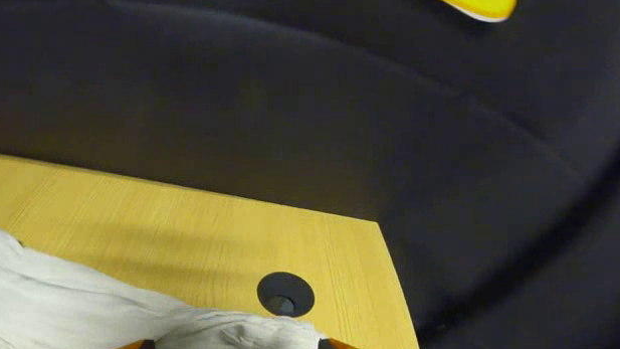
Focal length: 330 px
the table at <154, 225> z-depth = 29.9 centimetres
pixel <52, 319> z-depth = 15.8 centimetres
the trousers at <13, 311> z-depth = 14.3 centimetres
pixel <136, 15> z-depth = 19.0 centimetres
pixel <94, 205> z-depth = 29.1 centimetres
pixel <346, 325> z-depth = 26.7 centimetres
